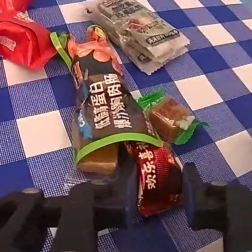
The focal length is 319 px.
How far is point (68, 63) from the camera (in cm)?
20.5
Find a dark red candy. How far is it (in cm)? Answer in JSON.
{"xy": [158, 182], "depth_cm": 14.0}
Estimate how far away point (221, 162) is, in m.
0.191
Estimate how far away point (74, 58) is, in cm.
19.6
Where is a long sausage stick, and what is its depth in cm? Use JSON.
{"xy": [102, 103], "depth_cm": 17.0}
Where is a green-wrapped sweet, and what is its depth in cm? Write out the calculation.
Location: (169, 118)
Edge pixels: (141, 95), (191, 138)
Span in the image = √((191 - 141)² + (138 - 95)²) = 66 px
True span ≈ 3.9 cm
Distance = focal length · true span / span in the image = 319 · 3.9 / 66 = 18.8 cm
